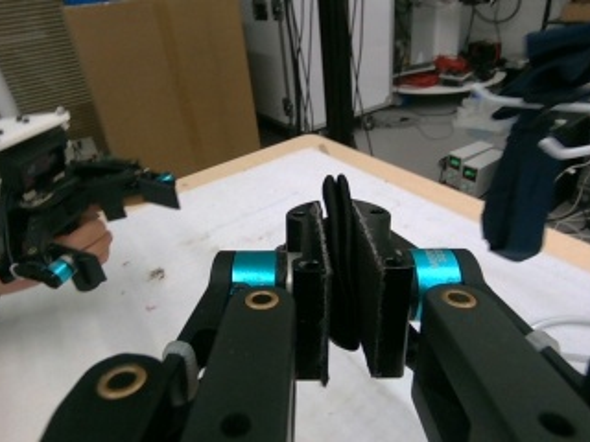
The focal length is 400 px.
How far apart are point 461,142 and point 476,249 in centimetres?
203.9

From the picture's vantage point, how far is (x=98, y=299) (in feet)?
1.411

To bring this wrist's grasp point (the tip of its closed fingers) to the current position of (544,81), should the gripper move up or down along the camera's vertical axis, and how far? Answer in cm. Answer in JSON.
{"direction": "up", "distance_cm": 6.7}

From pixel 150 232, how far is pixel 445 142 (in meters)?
2.102

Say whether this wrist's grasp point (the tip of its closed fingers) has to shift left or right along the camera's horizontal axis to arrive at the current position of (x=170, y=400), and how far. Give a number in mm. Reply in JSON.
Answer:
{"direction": "left", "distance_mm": 25}

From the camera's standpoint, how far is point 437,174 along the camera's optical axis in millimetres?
1985

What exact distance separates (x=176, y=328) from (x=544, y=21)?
333.2 cm

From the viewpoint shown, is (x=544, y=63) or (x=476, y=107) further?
(x=476, y=107)

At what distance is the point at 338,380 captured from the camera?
31.6 centimetres

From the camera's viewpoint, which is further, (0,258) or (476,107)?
(476,107)

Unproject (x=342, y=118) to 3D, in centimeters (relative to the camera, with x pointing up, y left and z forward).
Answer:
(38.3, -17.5, 149.9)

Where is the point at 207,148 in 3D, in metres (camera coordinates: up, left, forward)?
(0.377, 0.454, 2.071)

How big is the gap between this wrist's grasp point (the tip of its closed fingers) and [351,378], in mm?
237

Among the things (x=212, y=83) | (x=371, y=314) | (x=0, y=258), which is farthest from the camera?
(x=212, y=83)

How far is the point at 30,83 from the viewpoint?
8.342ft

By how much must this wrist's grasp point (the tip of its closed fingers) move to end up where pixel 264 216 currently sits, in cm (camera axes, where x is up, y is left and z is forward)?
(1.3, 4.9, 42.5)

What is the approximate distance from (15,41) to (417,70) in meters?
2.611

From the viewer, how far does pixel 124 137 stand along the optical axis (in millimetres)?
1842

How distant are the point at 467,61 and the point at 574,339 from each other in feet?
9.477

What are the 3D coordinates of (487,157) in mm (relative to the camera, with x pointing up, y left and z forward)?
(275, -830, 1725)

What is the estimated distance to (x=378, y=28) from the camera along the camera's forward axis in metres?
2.351

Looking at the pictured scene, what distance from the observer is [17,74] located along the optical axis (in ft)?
8.177

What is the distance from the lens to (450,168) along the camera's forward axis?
180.4cm

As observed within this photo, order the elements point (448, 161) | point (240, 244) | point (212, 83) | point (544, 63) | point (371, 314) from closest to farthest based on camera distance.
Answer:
point (371, 314) < point (544, 63) < point (240, 244) < point (448, 161) < point (212, 83)

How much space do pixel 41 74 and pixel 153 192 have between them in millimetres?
2841

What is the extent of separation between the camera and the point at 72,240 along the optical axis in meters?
0.331

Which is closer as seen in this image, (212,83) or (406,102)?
(212,83)
